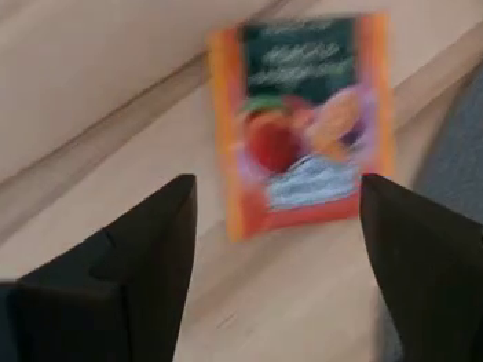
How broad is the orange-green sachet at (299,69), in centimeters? About 6.4 centimeters.
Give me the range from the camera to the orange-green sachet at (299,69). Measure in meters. About 0.156 meters.
